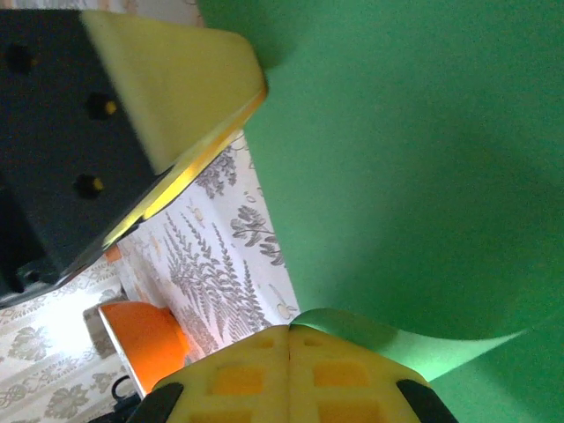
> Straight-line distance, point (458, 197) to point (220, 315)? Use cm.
19.1
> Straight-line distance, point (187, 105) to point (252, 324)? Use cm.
14.4
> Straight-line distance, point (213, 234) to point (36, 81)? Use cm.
12.3
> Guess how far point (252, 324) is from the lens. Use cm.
19.2
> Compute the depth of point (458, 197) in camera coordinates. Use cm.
7.2
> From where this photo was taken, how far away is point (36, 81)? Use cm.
6.9
